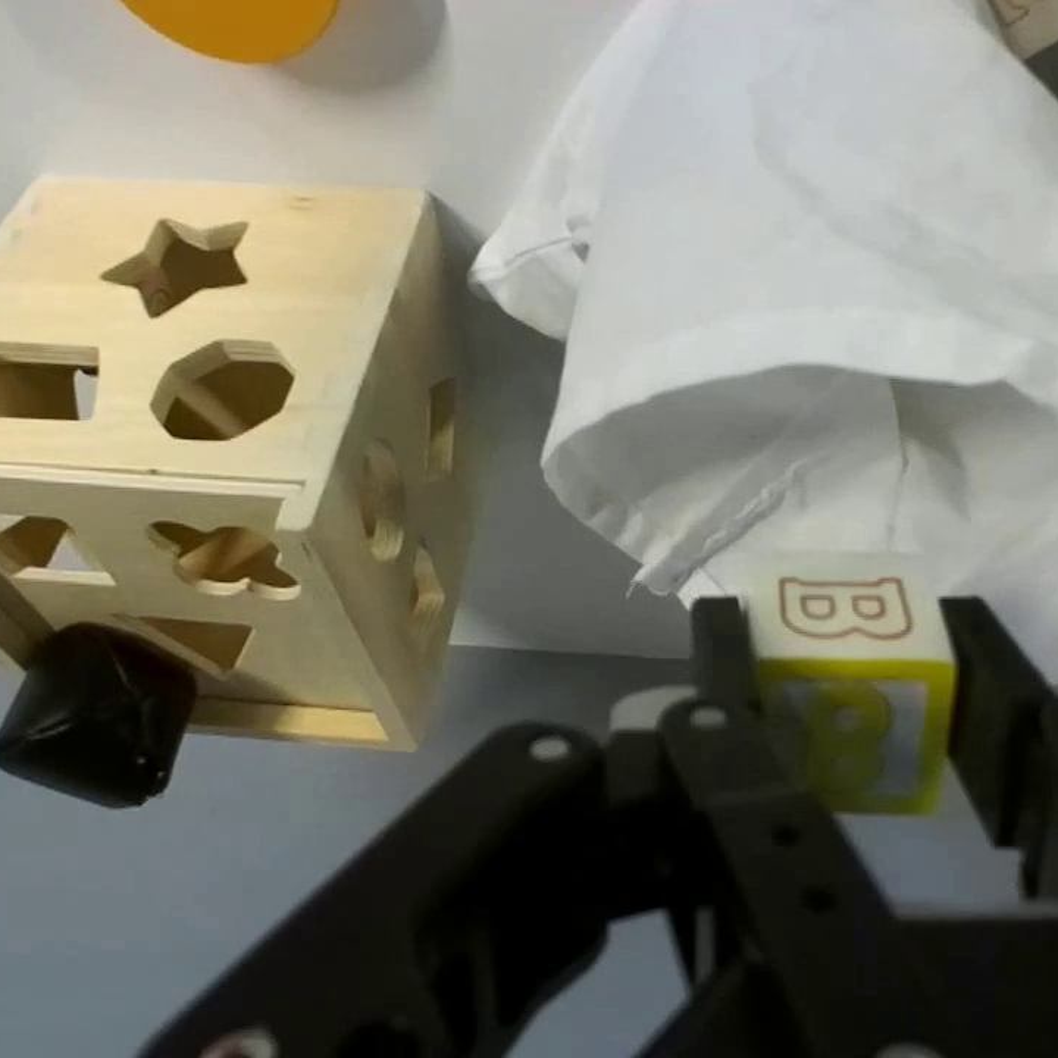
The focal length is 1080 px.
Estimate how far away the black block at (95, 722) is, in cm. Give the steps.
True size ≈ 5.6 cm
Edges: (69, 795), (130, 628)
Size in the image = √((130 - 69)² + (795 - 628)²) = 178 px
Depth = focal length × true size / size in the image = 1080 × 5.6 / 178 = 34.0 cm
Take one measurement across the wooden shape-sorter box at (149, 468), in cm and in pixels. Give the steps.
True size ≈ 15.1 cm
Edges: (134, 629), (178, 182)
Size in the image = √((178 - 134)² + (629 - 182)²) = 449 px
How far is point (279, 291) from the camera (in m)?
0.333
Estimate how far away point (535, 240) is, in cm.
33.7
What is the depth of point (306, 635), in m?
0.346
